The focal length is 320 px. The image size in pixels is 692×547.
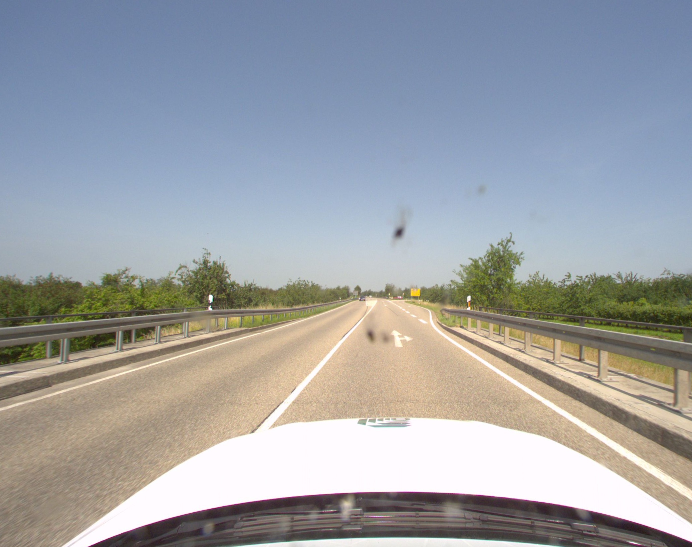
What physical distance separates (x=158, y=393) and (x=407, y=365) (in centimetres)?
450

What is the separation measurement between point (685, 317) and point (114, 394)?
44179mm

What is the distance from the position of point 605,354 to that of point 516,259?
67.3 ft

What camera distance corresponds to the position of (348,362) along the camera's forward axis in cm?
724

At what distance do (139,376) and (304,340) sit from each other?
501cm

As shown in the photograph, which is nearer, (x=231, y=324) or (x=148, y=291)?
(x=231, y=324)

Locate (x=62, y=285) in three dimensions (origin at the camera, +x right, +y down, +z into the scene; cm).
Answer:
(-2540, 123, 3232)

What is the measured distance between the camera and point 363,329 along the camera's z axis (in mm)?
13895

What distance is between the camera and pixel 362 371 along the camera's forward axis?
20.5 feet

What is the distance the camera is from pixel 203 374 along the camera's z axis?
6533mm

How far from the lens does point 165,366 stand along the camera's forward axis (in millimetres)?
7303

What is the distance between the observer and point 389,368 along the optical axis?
6509mm

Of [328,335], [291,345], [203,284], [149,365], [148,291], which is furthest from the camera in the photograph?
[203,284]

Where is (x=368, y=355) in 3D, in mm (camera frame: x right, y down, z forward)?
(593, 2039, 8029)

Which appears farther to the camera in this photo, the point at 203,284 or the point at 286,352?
the point at 203,284

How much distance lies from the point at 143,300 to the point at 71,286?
20.1 meters

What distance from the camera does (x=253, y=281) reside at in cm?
4106

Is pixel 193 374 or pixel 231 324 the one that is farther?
pixel 231 324

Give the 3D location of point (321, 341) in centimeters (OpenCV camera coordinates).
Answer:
(-73, 220, 1060)

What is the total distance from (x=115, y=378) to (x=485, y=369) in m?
7.01

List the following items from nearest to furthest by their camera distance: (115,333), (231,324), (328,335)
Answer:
(115,333) < (328,335) < (231,324)

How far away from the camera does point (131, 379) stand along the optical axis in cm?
638

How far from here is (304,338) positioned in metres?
11.5
